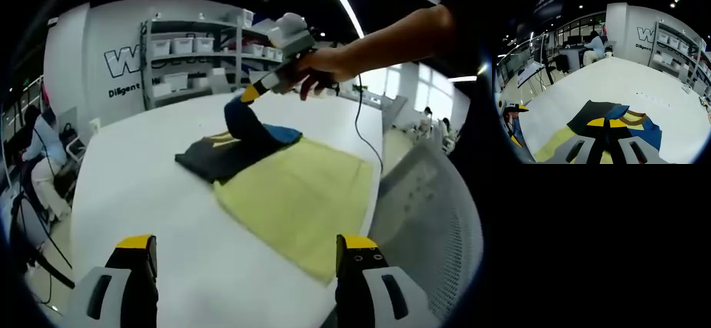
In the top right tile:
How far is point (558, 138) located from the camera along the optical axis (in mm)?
161

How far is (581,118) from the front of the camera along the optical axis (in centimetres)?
23.5

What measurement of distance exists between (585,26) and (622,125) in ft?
14.109

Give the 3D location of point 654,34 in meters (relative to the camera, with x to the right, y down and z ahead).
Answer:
(1.538, -1.618, 1.452)

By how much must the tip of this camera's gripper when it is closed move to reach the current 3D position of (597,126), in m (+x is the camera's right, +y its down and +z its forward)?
(-0.022, -0.003, -0.046)

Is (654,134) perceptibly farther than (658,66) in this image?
No

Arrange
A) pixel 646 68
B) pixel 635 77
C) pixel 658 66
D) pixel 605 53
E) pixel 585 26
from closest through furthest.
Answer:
pixel 635 77 < pixel 646 68 < pixel 605 53 < pixel 658 66 < pixel 585 26

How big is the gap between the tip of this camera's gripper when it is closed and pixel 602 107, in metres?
0.162

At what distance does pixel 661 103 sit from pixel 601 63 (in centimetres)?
62.1

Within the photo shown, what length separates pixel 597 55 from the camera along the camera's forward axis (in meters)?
1.792

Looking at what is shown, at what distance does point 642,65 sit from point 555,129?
0.973 m

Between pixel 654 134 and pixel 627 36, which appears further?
pixel 627 36

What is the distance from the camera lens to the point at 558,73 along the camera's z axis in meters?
2.117

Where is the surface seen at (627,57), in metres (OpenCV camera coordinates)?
(0.774, -1.007, 2.356)

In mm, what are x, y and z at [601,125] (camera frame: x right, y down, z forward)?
(-5, 52, 83)

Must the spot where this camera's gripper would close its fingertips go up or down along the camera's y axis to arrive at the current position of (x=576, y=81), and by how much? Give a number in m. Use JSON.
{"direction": "up", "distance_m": 0.079}

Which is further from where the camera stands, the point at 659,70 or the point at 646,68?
the point at 659,70

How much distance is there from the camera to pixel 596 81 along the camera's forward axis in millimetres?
444

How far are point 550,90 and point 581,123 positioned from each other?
12.30 inches

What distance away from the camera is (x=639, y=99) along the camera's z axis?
33.5cm

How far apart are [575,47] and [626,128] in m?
2.329

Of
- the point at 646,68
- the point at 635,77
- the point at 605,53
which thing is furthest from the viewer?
the point at 605,53

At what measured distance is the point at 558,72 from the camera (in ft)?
7.333

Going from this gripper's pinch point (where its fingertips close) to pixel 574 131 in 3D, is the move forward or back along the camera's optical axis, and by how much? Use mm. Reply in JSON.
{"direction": "forward", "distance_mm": 64}

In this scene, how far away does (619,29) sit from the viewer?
68.69 inches

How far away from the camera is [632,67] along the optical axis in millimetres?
674

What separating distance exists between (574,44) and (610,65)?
93.35 inches
